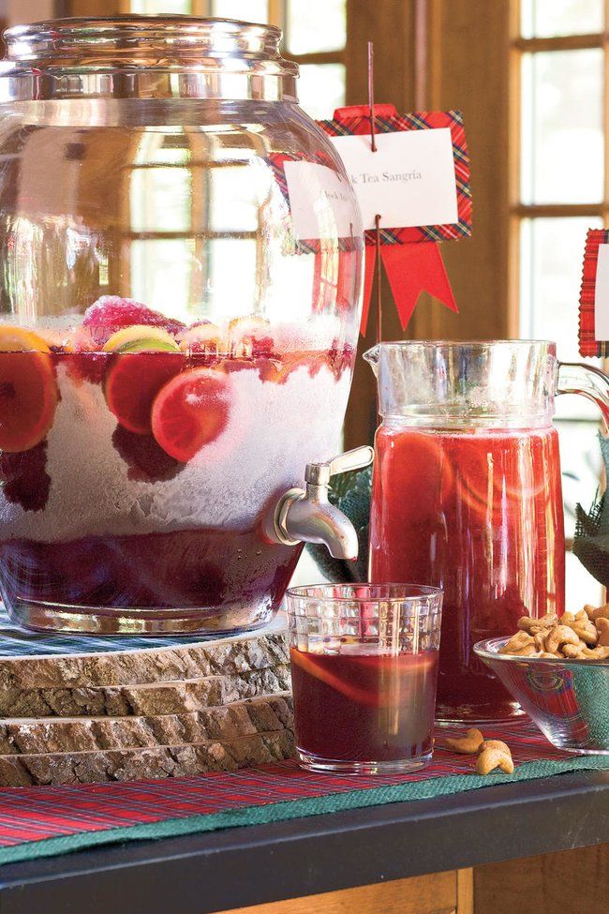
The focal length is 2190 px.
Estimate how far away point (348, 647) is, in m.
1.090
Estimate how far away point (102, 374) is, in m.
1.178
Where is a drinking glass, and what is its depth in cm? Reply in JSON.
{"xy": [363, 676], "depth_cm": 108.6}
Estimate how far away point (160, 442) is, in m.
1.186
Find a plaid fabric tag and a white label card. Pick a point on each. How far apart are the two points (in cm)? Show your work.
Plaid fabric tag: pixel (402, 124), depth: about 140.3 cm
White label card: pixel (403, 177), depth: about 139.8 cm
Offset across the image: about 3.5 cm
Depth offset = 140.3 - 139.8 = 0.5 cm
Total distance = sqrt(offset across the image^2 + depth offset^2) = sqrt(3.5^2 + 0.5^2) = 3.5 cm
